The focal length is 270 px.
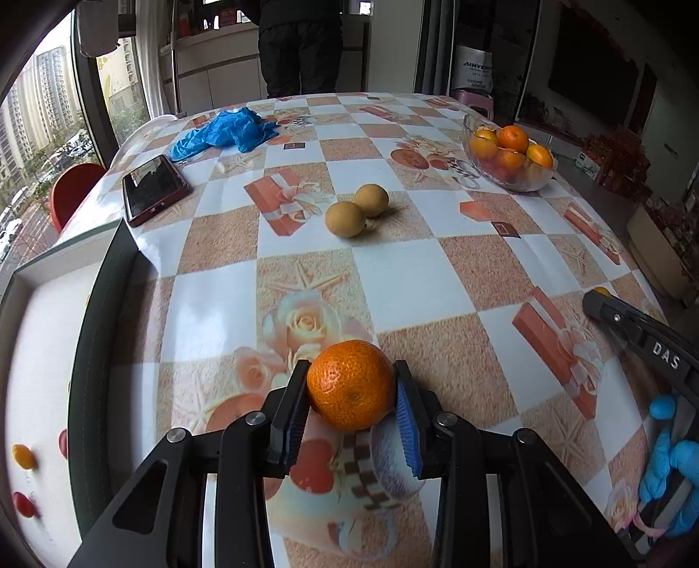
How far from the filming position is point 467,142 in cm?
24.3

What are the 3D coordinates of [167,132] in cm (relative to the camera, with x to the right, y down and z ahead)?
(-36.8, -33.3, 36.6)

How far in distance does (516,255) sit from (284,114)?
1.356ft

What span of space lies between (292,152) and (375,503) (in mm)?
318

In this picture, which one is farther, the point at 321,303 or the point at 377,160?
the point at 377,160

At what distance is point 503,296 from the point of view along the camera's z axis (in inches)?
6.32

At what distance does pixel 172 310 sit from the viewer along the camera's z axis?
144 mm

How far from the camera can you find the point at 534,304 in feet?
0.520

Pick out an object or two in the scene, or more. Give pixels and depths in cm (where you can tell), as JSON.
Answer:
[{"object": "white box", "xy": [44, 350]}, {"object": "dimpled orange mandarin", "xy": [352, 385], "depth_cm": 9.2}, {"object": "checked tablecloth", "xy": [415, 271], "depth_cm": 16.9}, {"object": "phone", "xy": [153, 188], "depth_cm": 21.9}]

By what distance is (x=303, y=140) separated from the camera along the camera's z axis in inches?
11.43

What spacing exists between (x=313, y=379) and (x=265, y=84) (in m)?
1.623

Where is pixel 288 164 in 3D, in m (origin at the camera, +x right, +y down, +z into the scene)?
(-0.067, -0.140, 0.248)

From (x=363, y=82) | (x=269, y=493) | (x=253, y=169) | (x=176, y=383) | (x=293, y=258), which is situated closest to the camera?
(x=269, y=493)

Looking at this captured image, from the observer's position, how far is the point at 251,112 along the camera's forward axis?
32.5 cm

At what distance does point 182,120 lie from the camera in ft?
1.316

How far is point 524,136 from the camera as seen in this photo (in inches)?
9.12

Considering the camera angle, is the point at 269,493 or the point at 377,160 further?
the point at 377,160
